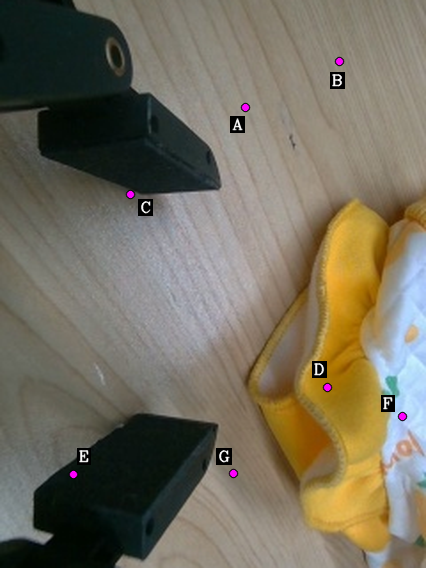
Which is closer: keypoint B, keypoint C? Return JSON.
{"value": "keypoint C"}

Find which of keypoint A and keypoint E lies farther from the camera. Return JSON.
{"value": "keypoint A"}

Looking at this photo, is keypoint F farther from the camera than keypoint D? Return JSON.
{"value": true}

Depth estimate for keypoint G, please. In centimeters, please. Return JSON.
{"value_cm": 12.4}

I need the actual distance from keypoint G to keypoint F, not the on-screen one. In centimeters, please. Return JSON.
{"value_cm": 5.9}

